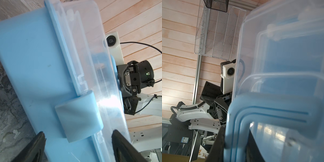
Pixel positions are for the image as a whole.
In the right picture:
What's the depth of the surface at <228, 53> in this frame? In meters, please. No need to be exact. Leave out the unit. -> 0.70
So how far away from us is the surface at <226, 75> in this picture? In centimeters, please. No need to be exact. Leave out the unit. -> 22
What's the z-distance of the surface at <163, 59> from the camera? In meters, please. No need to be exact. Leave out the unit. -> 0.67
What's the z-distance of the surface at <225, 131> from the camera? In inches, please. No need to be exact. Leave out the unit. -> 3
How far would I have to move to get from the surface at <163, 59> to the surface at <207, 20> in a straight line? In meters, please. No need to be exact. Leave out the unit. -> 0.47
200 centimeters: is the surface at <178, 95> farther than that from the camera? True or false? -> false
